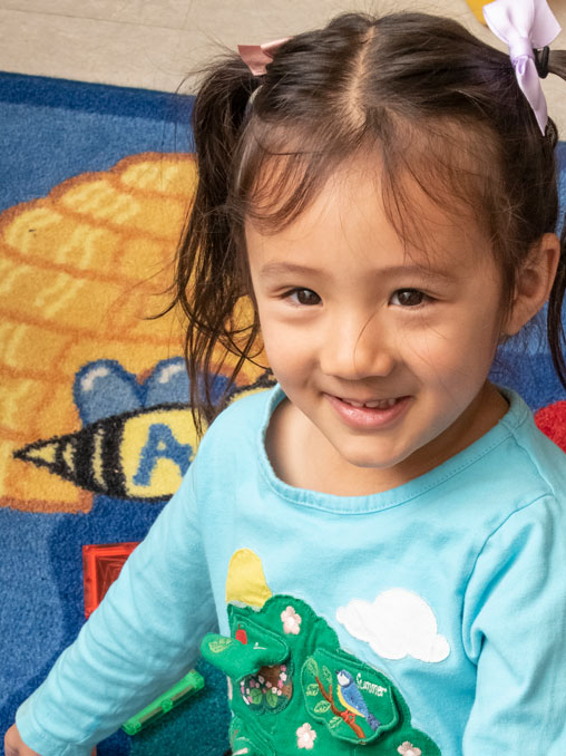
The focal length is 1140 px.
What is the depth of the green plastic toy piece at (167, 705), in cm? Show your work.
Endpoints: (127, 734), (201, 675)
Physical span ≈ 8.4 cm
Apparent span = √((201 − 127)² + (734 − 675)²) = 95 px
Distance = focal length × physical span / apparent span = 1140 × 8.4 / 95 = 100.8 cm
